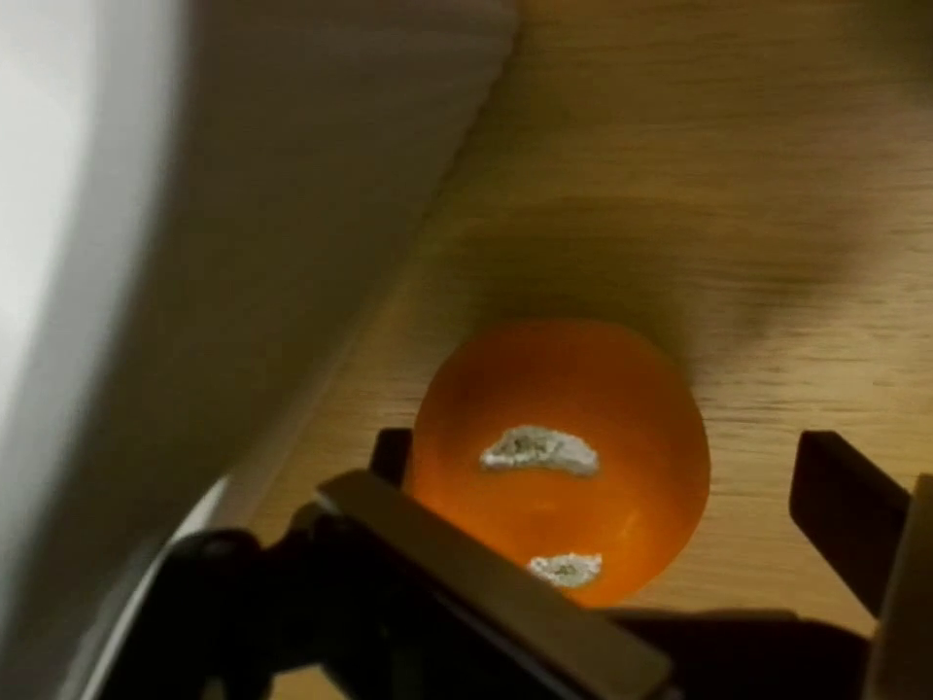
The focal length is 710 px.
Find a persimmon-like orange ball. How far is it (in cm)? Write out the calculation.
Position in the image: (561, 468)
Endpoints: (442, 365), (697, 523)
Size in pixels = sqrt((697 - 442)^2 + (523 - 365)^2) = 300 px
Actual size ≈ 7.1 cm
Distance from the camera = focal length * actual size / size in pixels = 710 * 7.1 / 300 = 16.8 cm
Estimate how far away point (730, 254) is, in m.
0.186
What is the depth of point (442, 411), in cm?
17.0
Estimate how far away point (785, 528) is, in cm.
21.5
